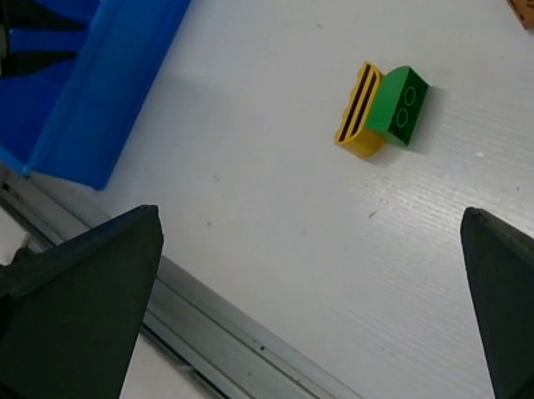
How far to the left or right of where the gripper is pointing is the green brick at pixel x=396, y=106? right by 48 millimeters
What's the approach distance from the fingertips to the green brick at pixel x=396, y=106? roughly 165 millimeters
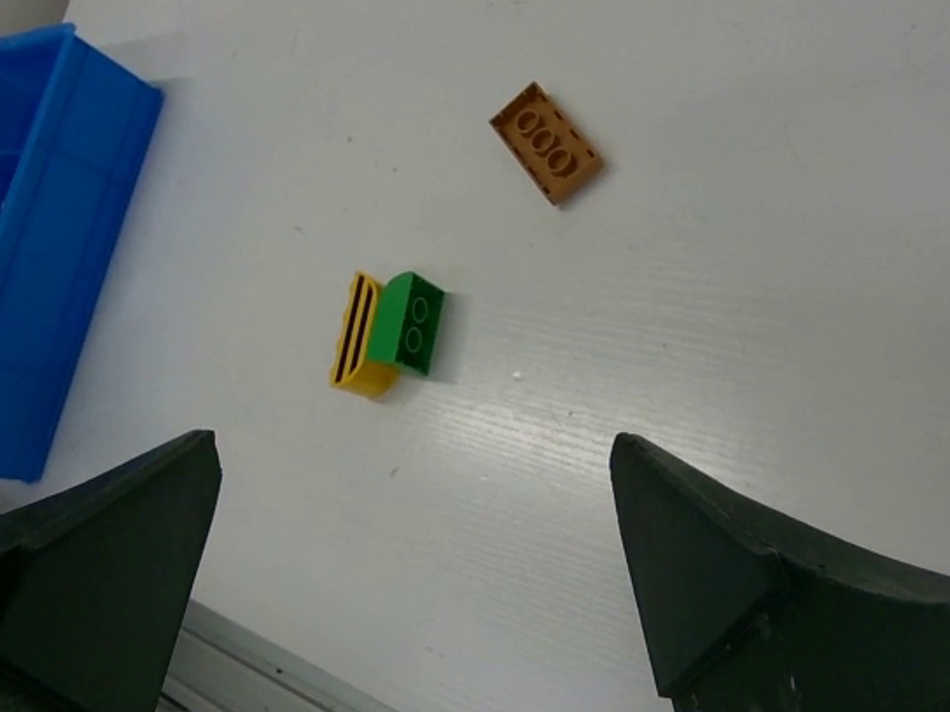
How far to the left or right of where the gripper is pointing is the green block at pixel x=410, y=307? left by 10 millimeters
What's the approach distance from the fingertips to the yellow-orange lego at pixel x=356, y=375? roughly 138 millimeters
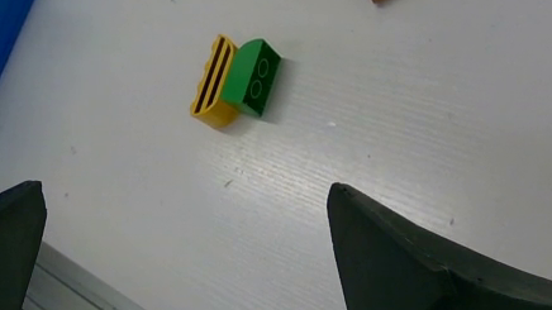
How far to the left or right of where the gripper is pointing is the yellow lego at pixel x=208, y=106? right by 8 millimeters
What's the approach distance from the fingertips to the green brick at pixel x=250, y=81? roughly 161 millimeters
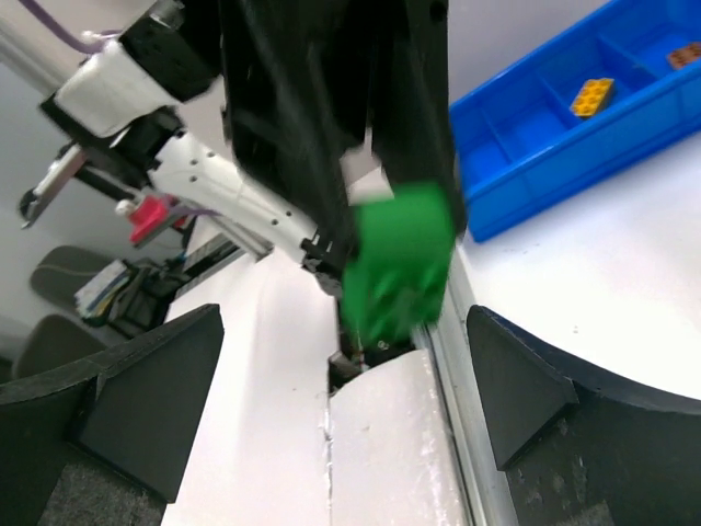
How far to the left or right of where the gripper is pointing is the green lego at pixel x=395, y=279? right by 17 millimeters
